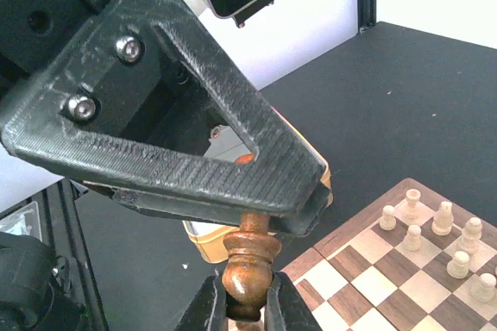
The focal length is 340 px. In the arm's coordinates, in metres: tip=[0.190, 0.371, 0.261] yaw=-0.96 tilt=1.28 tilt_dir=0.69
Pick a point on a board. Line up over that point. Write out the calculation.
Board: at (383, 300)
Spot straight below the gripper: (245, 291)
Gap right in the image ≈ 0.072 m
Gap up in the image ≈ 0.096 m (measured in the arm's xy plane; from this camera angle, the point appears below the landing spot)
Image right, in the arm's axes = (cos(yaw), sin(yaw)) = (cos(-0.96), sin(-0.96)) = (0.574, -0.819)
Image up, in the arm's axes = (-sin(yaw), cos(yaw)) = (0.819, 0.574)
Move = gap right * image right + gap up * image up = 0.072 * (0.574, -0.819) + 0.096 * (0.819, 0.574) = (0.120, -0.004) m
New position = tip + move = (0.190, 0.371) + (0.120, -0.004) = (0.310, 0.367) m
Length of the move = sqrt(0.120^2 + (-0.004)^2) = 0.120 m
Already lined up (within 0.02 m)? 0.120 >= 0.02, so no
